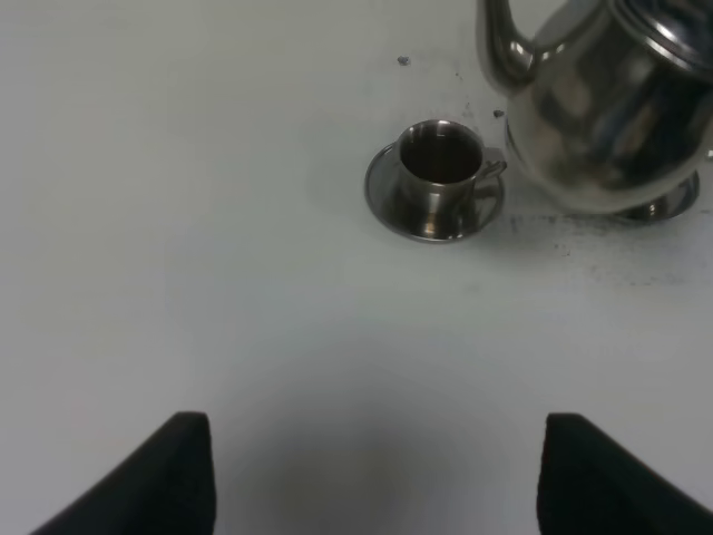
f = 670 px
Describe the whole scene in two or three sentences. A small shiny metal cup sits on a matching saucer on a pale, smooth surface. A metal teapot is partly in view at the upper right, with part of another saucer visible beneath it. Two dark gripper fingers reach in from the bottom corners, and there are some dark specks and marks on the surface near the teapot.
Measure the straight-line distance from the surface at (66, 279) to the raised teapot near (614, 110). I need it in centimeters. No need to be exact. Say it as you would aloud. thirty-one centimetres
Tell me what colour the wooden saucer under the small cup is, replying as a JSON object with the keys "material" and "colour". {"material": "metal, not wood", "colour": "silver"}
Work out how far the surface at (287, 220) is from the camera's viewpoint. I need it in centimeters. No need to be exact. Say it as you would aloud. forty-three centimetres
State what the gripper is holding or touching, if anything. Nothing; it's empty.
